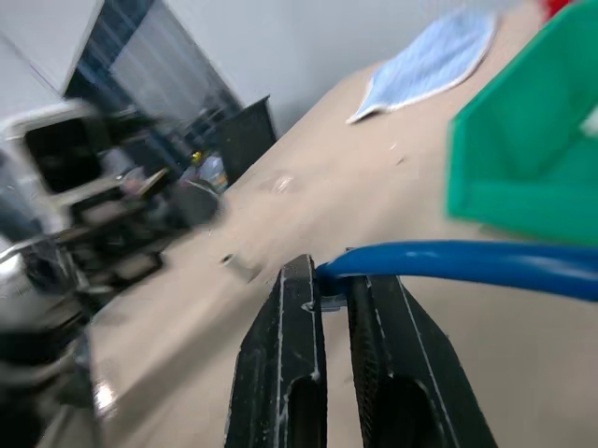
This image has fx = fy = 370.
Operator: Distance from camera to the small pale block at pixel [239, 267]: does it exceed 70cm?
Robot: No.
Operator: what's the real distance the surface at [466, 39] to the small pale block at pixel [239, 267]
(in cm)
Robot: 42.6cm.
Operator: So how far away from us is the surface at [466, 39] in this picture? (in cm)
Robot: 49.2cm.
